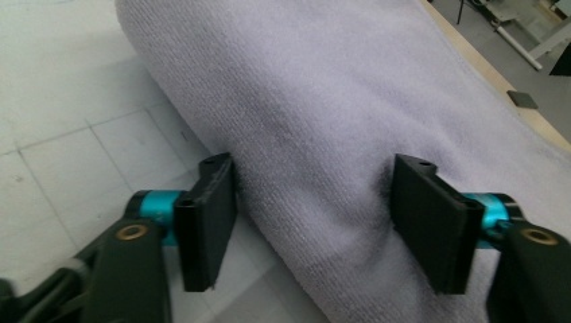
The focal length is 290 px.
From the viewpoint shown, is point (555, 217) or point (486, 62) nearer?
point (555, 217)

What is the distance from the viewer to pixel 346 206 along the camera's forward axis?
0.09 m

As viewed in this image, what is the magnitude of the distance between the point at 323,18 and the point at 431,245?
4.20 inches

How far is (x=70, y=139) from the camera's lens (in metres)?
0.10

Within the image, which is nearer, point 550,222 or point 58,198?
point 58,198

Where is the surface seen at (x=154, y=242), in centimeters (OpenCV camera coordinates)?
(-2.6, 1.6, 5.7)

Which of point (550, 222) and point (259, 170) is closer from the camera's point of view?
point (259, 170)

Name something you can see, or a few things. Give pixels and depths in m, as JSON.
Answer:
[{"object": "towel", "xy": [323, 101], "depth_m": 0.091}]

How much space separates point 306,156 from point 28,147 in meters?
0.09

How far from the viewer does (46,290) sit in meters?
0.07

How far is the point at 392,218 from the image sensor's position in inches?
3.69

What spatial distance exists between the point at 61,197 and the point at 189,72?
2.10 inches

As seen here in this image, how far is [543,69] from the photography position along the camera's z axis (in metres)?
2.45

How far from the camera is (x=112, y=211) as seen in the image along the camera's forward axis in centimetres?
9.0

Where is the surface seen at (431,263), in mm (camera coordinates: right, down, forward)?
(37, 26, 74)

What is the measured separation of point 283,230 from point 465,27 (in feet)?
8.95

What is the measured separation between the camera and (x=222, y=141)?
0.281 ft

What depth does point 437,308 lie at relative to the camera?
0.09 m
